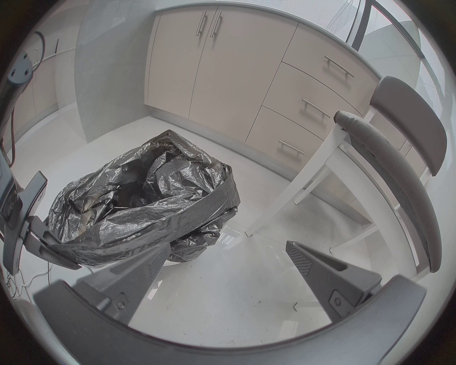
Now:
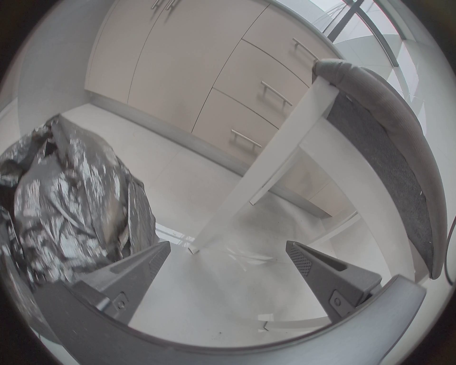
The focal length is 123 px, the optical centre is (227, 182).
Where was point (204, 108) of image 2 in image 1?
[256, 122]
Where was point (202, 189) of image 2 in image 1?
[255, 188]
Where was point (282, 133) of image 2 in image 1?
[315, 156]
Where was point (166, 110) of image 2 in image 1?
[223, 124]
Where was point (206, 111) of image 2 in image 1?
[258, 125]
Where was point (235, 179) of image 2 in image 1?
[281, 181]
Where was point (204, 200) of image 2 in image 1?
[257, 197]
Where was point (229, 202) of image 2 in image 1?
[283, 195]
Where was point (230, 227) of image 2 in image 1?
[276, 220]
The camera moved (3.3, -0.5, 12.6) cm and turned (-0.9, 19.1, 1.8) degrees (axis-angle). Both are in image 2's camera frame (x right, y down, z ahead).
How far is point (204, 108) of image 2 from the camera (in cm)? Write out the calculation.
Match in image 1: (256, 122)
Lens distortion: too large to triangulate
Depth ≈ 46.2 cm
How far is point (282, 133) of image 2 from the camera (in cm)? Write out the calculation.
Match in image 1: (315, 156)
Lens distortion: too large to triangulate
Depth ≈ 11.7 cm
